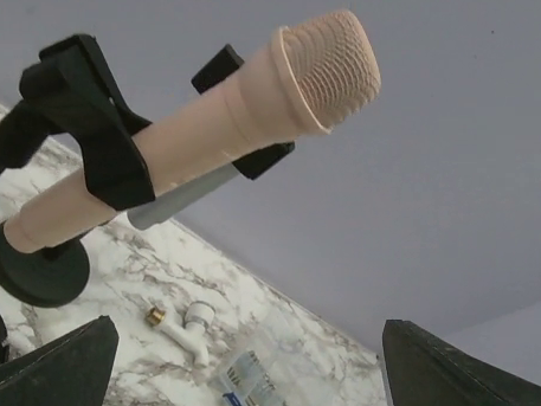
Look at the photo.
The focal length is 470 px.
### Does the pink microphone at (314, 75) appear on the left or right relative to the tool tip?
right

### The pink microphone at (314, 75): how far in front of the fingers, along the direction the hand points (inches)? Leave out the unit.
4.0

